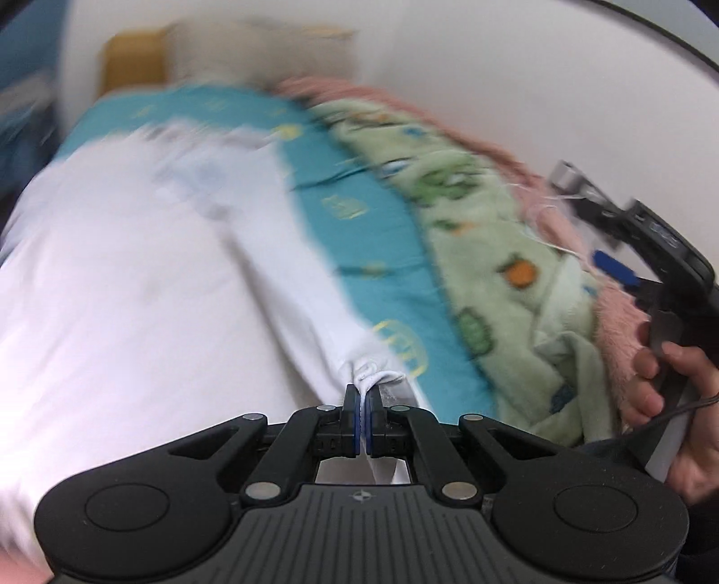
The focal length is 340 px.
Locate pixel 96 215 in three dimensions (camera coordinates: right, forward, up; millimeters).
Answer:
(-327, 299, 118)

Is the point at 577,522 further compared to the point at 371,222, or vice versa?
the point at 371,222

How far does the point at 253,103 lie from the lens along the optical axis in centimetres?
75.9

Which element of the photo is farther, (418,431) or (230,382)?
(230,382)

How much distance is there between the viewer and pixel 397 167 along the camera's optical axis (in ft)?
2.211

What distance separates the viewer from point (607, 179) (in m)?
0.597

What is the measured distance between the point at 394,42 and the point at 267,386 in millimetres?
1448

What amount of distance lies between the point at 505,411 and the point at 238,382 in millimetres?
316

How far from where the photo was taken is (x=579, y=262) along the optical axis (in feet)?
1.462

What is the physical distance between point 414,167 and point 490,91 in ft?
1.600

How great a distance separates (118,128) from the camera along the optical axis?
1.550ft

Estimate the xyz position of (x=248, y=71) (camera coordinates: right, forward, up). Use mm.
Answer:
(-351, 784, 741)

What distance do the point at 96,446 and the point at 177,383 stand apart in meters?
0.088

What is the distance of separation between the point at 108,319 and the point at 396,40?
1447 mm

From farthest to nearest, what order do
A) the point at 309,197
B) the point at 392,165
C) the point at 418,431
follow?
the point at 392,165 → the point at 309,197 → the point at 418,431

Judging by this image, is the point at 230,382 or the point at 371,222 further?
the point at 371,222

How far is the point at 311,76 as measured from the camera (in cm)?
91.6

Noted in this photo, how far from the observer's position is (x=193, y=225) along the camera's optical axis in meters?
0.352

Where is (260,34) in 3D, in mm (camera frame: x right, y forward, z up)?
(-323, 745, 882)

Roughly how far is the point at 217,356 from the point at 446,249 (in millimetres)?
390

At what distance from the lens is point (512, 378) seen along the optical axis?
38.7 centimetres

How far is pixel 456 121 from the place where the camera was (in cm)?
93.1

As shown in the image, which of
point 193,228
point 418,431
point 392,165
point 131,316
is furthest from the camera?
point 392,165
